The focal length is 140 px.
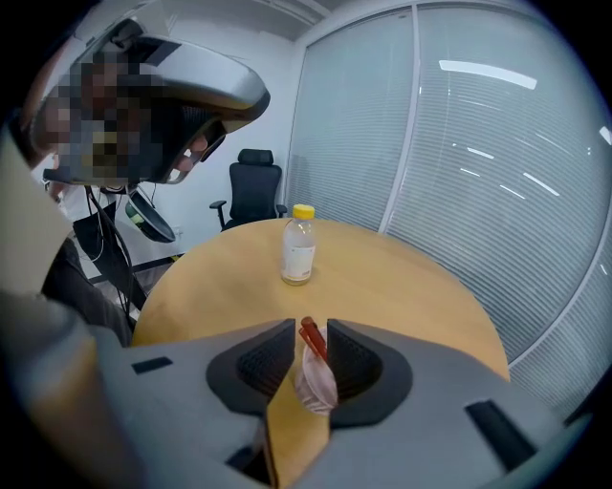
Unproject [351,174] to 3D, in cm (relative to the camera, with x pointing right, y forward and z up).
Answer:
(29.0, 87.8, 47.5)

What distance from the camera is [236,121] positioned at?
0.072 metres

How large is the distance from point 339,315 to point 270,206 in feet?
4.577

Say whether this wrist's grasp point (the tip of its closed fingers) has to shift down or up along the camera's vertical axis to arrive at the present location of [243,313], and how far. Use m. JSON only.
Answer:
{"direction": "down", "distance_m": 0.070}

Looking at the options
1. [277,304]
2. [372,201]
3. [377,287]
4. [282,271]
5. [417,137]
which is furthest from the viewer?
[372,201]

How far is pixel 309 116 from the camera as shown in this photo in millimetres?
1004

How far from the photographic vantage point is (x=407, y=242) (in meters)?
0.704

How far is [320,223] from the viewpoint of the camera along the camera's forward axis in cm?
74.6

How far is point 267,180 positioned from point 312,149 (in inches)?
21.50

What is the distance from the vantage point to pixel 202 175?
1151 millimetres

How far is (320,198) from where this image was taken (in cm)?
114.3

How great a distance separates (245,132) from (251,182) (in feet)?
1.742

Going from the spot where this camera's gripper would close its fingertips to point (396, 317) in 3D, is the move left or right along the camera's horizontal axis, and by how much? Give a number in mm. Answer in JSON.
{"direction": "right", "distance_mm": 206}

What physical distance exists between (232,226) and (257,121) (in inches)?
43.37

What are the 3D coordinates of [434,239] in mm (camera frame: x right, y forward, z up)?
(634, 584, 33)

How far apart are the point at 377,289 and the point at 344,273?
99 millimetres

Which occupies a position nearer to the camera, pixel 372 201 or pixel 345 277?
pixel 345 277

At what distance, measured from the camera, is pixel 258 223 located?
0.631 m

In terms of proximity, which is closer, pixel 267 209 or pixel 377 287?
pixel 377 287

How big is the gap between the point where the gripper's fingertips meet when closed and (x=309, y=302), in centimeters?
19.4

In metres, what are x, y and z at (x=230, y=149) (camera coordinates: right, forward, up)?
(-0.756, 1.173, 0.954)

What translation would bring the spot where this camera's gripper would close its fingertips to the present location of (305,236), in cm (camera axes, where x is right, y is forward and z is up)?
(0.3, 17.4, 7.1)

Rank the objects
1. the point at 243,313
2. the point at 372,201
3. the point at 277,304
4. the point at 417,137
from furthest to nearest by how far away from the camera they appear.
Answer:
the point at 372,201
the point at 417,137
the point at 277,304
the point at 243,313

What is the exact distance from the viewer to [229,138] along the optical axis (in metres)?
1.109

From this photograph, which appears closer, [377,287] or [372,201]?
[377,287]

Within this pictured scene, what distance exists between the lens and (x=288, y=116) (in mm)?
1180

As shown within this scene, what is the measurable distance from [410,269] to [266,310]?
1.684 ft
